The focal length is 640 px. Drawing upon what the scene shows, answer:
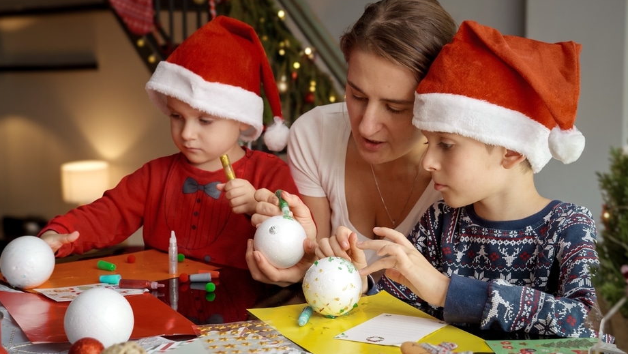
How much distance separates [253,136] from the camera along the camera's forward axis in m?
1.89

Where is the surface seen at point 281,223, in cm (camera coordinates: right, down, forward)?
(-7, 9, 128)

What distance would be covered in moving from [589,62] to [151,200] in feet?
7.25

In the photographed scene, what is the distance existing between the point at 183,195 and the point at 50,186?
13.5ft

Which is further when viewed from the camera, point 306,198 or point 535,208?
point 306,198

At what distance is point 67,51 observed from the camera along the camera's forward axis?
5.12 metres

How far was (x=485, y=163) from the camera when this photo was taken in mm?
1275

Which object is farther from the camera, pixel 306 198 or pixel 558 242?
pixel 306 198

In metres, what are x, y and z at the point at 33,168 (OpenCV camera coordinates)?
(-2.39, -0.07, 5.52)

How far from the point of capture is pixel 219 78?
1.66 meters

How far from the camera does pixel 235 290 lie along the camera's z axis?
129 cm

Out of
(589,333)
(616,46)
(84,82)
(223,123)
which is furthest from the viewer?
(84,82)

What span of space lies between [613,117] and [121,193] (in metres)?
2.26

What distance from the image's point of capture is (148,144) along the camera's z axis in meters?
4.85

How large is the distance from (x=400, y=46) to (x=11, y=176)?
5125mm

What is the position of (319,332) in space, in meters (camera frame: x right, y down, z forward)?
(0.01, 0.25, 1.04)

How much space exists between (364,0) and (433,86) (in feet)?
8.95

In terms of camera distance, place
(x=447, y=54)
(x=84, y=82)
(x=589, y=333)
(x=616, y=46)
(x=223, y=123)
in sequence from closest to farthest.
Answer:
1. (x=589, y=333)
2. (x=447, y=54)
3. (x=223, y=123)
4. (x=616, y=46)
5. (x=84, y=82)

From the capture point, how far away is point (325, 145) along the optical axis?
185 cm

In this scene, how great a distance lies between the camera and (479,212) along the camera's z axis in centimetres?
140

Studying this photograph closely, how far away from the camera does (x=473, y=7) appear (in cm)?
344

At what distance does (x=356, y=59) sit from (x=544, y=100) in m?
0.48

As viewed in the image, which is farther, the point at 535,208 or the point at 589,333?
the point at 535,208
